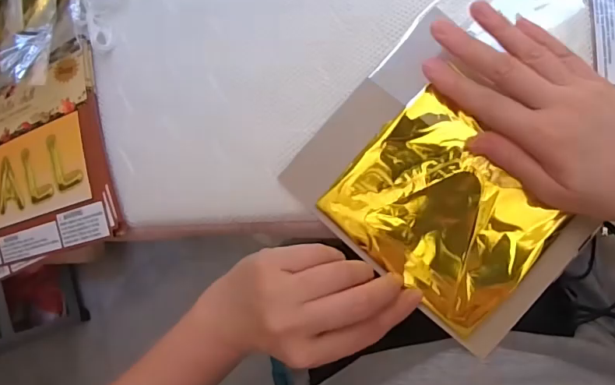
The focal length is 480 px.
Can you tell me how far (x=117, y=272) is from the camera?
112.7 centimetres

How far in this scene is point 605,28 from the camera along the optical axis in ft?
0.936

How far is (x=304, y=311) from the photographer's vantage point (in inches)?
10.66

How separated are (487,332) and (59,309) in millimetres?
1056

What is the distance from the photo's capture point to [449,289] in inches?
12.21

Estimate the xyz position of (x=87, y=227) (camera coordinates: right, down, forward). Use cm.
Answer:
(-18.7, 3.3, 37.4)

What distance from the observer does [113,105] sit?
37.3cm

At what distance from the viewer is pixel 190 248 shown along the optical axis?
3.807ft

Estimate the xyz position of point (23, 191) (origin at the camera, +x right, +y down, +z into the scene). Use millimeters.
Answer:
(-267, 7, 389)

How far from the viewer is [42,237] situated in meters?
0.389

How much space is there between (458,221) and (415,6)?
0.156m

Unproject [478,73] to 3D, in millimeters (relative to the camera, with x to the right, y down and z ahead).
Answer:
(101, -71, 268)

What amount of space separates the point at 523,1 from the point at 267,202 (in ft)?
0.765

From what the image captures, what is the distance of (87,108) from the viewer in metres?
0.371

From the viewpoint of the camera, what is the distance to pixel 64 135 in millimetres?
376
